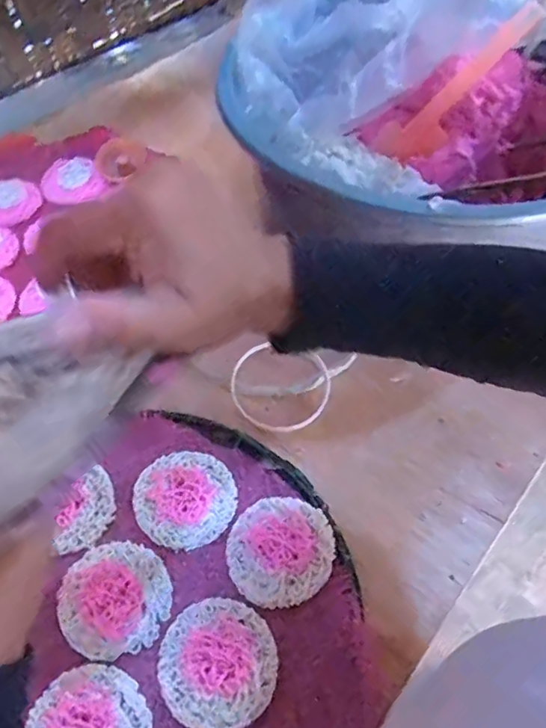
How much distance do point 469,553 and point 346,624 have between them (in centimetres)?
11.6

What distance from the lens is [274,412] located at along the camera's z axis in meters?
0.501

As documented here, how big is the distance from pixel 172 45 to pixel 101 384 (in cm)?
103.6

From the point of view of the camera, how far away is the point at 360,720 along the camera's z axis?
1.187 feet

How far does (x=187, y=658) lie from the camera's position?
37.9cm

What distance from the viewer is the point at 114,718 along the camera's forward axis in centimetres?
35.9

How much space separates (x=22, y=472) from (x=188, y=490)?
0.278m

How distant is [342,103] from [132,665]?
53.2cm

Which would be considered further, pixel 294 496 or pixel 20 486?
pixel 294 496

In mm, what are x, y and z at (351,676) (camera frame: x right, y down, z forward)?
(53, 212, 376)

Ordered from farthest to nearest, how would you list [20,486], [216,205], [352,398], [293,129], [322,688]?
[293,129] > [352,398] > [322,688] > [216,205] > [20,486]

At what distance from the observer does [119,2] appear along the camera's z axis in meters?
0.920

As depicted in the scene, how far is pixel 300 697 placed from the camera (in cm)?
36.9

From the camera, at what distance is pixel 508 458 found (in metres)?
0.480

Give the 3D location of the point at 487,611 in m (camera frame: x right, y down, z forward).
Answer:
(0.498, 0.576, 1.291)

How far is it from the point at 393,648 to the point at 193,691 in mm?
143

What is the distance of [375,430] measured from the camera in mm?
501

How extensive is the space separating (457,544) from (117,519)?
270mm

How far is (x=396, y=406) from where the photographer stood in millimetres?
514

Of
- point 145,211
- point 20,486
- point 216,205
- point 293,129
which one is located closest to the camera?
point 20,486

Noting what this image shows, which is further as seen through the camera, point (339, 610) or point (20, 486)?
point (339, 610)

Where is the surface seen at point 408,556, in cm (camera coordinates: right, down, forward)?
(10.6, 15.2, 43.7)
